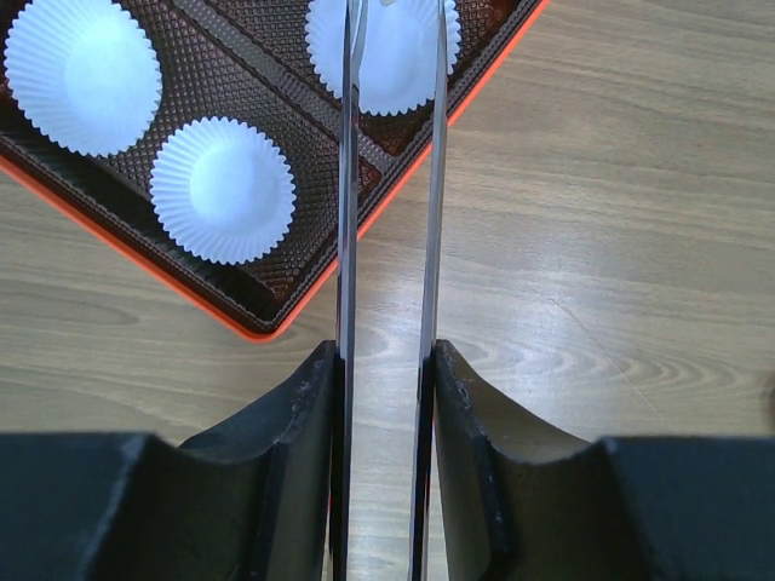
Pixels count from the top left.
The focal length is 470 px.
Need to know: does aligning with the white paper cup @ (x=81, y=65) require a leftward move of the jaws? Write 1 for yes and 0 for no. 1
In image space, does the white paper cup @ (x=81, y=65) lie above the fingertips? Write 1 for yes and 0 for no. 1
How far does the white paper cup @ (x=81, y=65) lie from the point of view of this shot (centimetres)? 21.8
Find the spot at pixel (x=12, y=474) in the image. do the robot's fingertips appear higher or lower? higher
